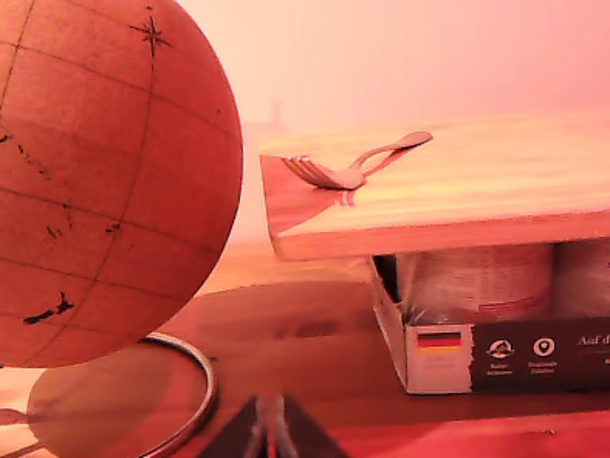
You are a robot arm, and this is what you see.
Pixel (59, 330) lies at roughly 35.0 cm from the camera.
The depth offset of pixel (116, 435) relative to pixel (228, 208) is 6.2 cm.
Of pixel (536, 412) and pixel (607, 3), the one in front from the camera's view is pixel (536, 412).
The distance from the camera to pixel (164, 276) is 35.9 cm.
